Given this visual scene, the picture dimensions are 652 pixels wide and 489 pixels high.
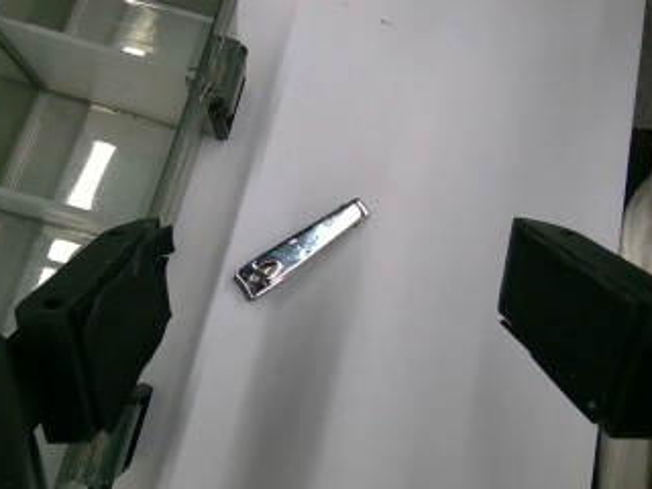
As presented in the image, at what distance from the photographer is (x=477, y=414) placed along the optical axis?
16.9 cm

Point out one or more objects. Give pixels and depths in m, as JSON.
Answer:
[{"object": "nail clipper", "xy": [302, 247], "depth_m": 0.162}, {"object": "box", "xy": [182, 153], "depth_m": 0.129}]

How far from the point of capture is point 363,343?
6.56 inches

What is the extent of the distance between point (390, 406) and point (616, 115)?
0.543 feet

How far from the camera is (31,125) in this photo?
0.159 m

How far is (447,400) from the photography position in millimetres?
168

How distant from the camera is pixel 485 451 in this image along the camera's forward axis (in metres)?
0.167

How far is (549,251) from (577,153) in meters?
0.137

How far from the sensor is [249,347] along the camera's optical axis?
0.521 ft

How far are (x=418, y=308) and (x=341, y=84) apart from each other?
0.317 ft

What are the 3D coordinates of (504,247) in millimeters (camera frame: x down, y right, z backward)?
(1, 73, -184)

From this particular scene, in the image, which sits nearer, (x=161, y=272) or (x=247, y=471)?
(x=161, y=272)

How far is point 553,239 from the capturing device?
0.287 feet

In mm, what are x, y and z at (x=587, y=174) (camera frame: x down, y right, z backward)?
(-31, 114, -197)

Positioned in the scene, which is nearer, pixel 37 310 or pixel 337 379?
pixel 37 310

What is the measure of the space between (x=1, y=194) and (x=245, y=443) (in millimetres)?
109

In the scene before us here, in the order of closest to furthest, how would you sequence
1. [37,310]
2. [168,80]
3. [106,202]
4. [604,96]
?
[37,310] < [168,80] < [106,202] < [604,96]

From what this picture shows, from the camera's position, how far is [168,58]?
173 mm
